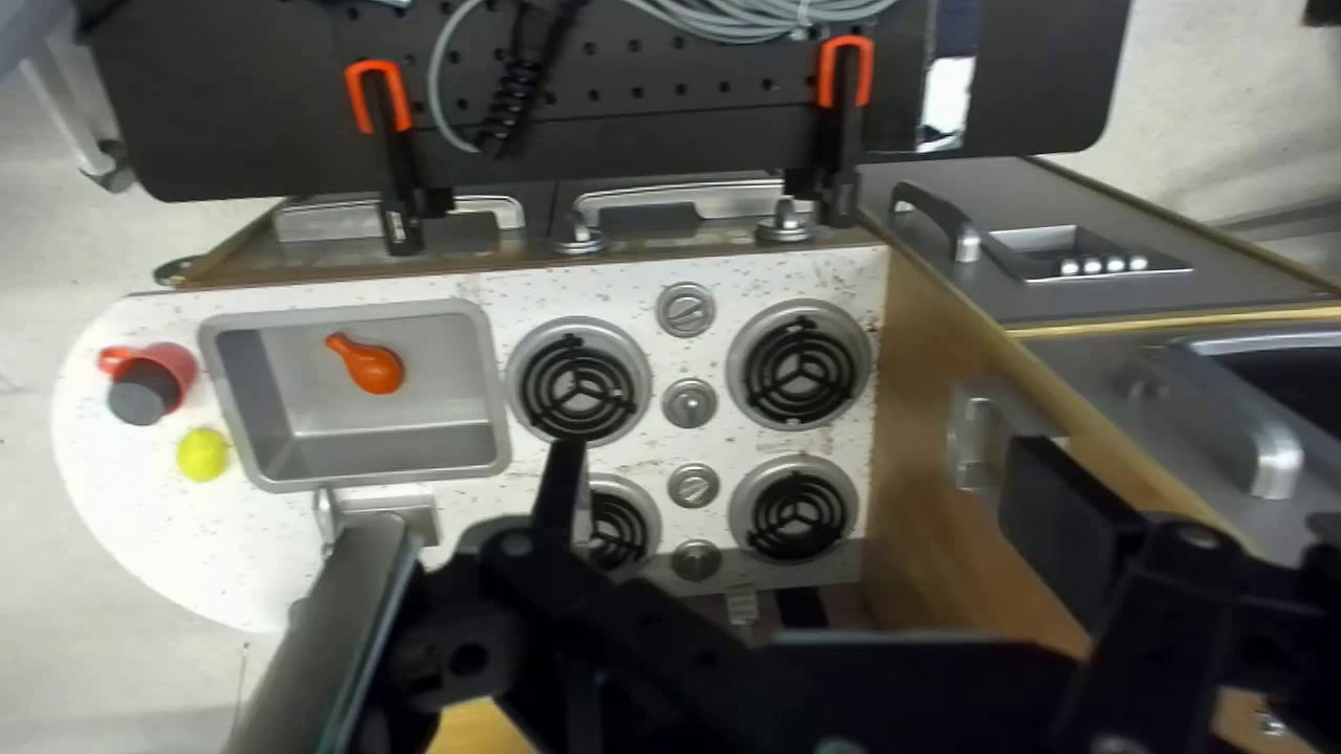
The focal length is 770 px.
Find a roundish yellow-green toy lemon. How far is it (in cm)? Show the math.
Pixel: (203, 455)
Edges: (202, 428), (202, 482)
Apparent span = 482 − 428 = 54 px
Actual span ≈ 4.8 cm
Depth = focal length × actual span ÷ apparent span = 770 × 4.8 ÷ 54 = 68.4 cm
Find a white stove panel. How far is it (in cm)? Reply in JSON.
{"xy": [693, 445], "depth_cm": 74.6}
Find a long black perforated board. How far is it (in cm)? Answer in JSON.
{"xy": [681, 132], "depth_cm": 46.6}
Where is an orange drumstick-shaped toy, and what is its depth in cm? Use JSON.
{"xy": [372, 370], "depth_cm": 73.7}
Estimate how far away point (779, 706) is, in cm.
7.3
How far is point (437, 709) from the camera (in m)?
0.113
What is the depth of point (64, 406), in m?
0.684
